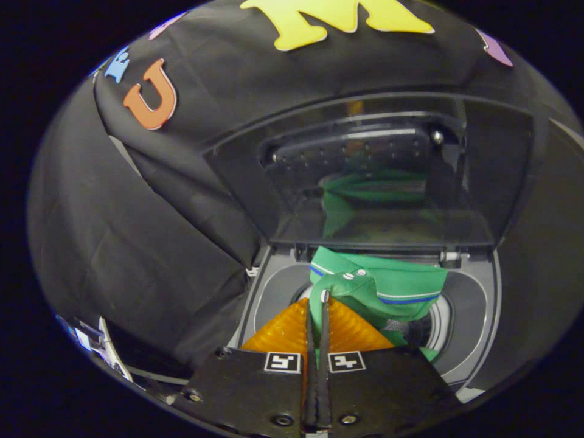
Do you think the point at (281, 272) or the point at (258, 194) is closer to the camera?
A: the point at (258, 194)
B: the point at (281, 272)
A: the point at (258, 194)
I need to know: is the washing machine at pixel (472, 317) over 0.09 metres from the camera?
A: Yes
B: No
A: Yes
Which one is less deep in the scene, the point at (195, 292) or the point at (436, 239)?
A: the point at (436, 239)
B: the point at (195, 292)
A: the point at (436, 239)
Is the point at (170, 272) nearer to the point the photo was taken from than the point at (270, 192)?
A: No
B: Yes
A: No
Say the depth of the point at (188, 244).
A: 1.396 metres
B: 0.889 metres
B: 0.889 metres
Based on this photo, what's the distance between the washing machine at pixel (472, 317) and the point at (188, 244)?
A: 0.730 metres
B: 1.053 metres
B: 1.053 metres
